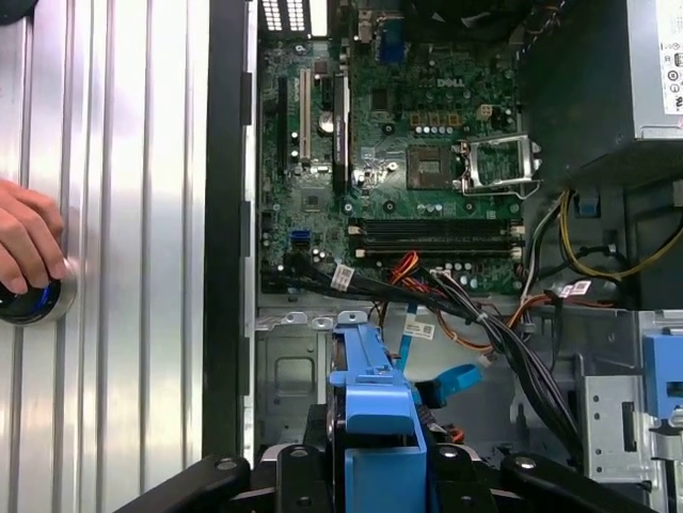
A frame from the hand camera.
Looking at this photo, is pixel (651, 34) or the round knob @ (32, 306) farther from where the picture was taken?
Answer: round knob @ (32, 306)
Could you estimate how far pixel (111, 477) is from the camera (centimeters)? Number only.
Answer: 39.0
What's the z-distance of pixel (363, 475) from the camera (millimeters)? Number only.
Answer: 107
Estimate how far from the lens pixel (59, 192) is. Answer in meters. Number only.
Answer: 0.405
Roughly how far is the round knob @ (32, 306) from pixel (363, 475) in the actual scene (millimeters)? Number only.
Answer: 378
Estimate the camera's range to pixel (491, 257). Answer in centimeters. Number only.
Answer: 39.0
